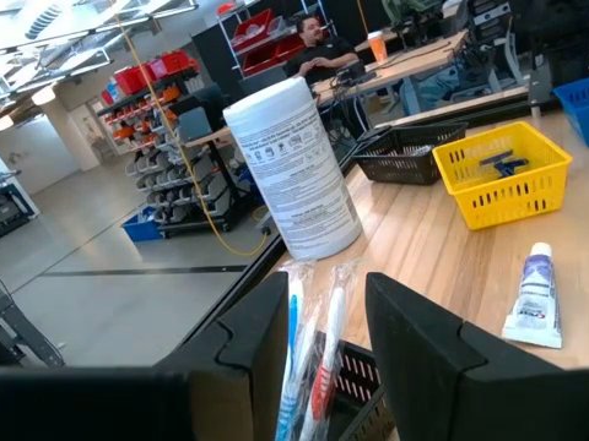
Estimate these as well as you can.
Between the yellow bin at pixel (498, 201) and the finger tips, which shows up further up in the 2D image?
The yellow bin at pixel (498, 201)
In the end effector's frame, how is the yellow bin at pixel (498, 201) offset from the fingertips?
0.198 m to the right, 0.060 m down, 0.290 m forward
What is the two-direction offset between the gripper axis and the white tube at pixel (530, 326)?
0.163 m to the right, 0.113 m down
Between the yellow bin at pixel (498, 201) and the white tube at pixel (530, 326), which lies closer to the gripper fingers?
The white tube
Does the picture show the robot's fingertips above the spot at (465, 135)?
No
